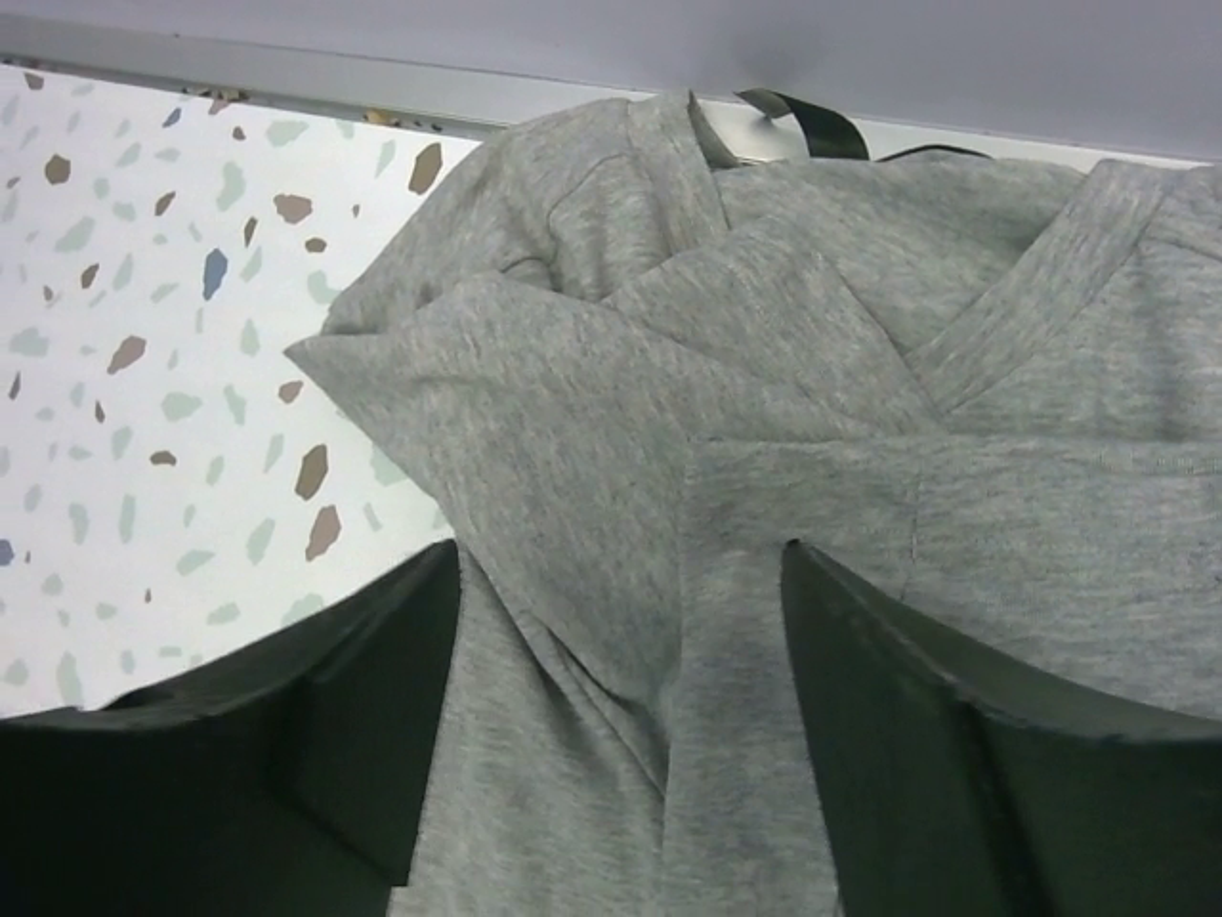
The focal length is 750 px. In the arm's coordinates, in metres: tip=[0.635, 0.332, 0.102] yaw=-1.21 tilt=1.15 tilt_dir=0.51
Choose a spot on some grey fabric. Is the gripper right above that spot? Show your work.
Grey fabric: at (652, 362)
Where the gripper would land: (687, 586)
Offset right in the image ≈ -0.003 m
Offset up in the image ≈ 0.055 m
Image right, in the arm's axes = (cos(yaw), sin(yaw)) = (cos(-1.21), sin(-1.21)) = (0.353, -0.936)
Image up, in the arm's axes = (-sin(yaw), cos(yaw)) = (0.936, 0.353)
Move = offset right × image right + offset up × image up = -0.003 × (0.353, -0.936) + 0.055 × (0.936, 0.353) = (0.050, 0.022) m
Target = tip + move = (0.635, 0.332) + (0.050, 0.022) = (0.685, 0.354) m
Length of the move = √(0.050² + 0.022²) = 0.055 m
Lined up (within 0.02 m)? 0.055 ≥ 0.02, so no
